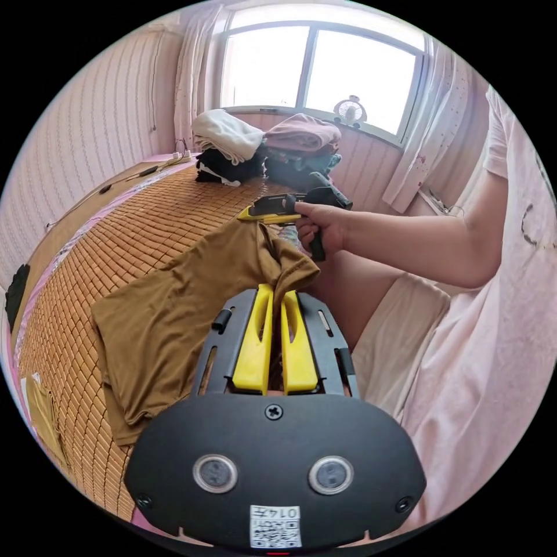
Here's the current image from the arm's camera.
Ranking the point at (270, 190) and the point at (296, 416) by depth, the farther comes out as the point at (270, 190).
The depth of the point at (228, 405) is 1.8 inches.
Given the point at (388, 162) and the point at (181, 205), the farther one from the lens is the point at (388, 162).
